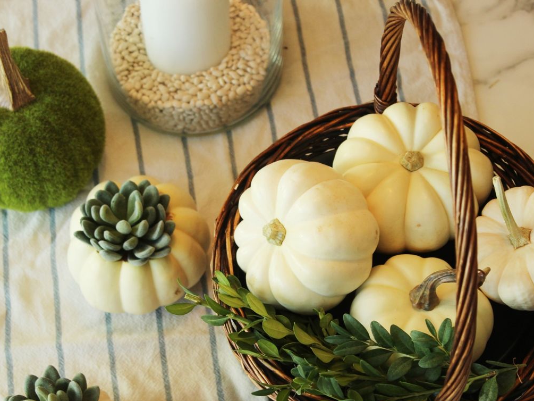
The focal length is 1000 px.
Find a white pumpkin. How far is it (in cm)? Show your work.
Position in the image: (408, 174)
Edges: (379, 114), (441, 245)
Apparent size = sqrt((441 - 379)^2 + (245 - 114)^2) = 145 px
Actual size: about 8.1 cm
Depth = focal length * actual size / apparent size = 1000 * 8.1 / 145 = 55.9 cm
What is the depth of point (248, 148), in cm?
69.9
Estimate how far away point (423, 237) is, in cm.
55.7
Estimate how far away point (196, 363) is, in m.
0.624
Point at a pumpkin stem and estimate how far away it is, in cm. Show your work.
Position in the image: (432, 282)
Edges: (410, 300), (488, 267)
Apparent size = sqrt((488 - 410)^2 + (300 - 267)^2) = 85 px
Actual size: about 4.3 cm
Depth = focal length * actual size / apparent size = 1000 * 4.3 / 85 = 50.6 cm
